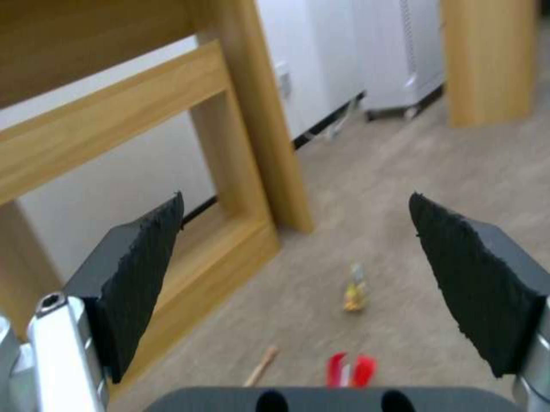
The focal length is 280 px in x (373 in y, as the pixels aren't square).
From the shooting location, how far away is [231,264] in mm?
816

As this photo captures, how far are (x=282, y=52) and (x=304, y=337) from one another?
1365 millimetres

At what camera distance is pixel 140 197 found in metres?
1.24

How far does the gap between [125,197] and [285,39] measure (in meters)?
1.09

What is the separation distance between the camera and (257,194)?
845 mm

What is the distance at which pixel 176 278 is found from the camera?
2.624 ft

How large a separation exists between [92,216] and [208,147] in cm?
57.4

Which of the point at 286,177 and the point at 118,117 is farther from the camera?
the point at 286,177

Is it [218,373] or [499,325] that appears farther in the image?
[218,373]

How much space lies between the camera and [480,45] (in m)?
0.96

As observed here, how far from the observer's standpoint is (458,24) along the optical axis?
0.98 m

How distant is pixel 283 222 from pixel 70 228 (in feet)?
2.88

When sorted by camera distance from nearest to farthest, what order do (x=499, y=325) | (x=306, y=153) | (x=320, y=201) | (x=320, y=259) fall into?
(x=499, y=325) < (x=320, y=259) < (x=320, y=201) < (x=306, y=153)

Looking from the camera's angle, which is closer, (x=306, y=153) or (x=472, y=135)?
(x=472, y=135)

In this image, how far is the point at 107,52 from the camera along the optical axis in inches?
34.53

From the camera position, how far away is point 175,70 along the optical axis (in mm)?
691

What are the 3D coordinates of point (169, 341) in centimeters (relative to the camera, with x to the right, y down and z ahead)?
(-28.9, 28.4, 73.7)

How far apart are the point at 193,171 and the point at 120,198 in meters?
0.33

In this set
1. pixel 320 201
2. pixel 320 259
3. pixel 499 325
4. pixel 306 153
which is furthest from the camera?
pixel 306 153

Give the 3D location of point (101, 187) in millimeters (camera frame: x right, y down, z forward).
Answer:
(-741, -44, 1156)

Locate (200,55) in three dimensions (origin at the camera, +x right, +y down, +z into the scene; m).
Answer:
(-0.200, -0.286, 0.721)

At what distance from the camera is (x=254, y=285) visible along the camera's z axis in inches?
31.53

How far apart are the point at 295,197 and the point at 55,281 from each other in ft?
2.46
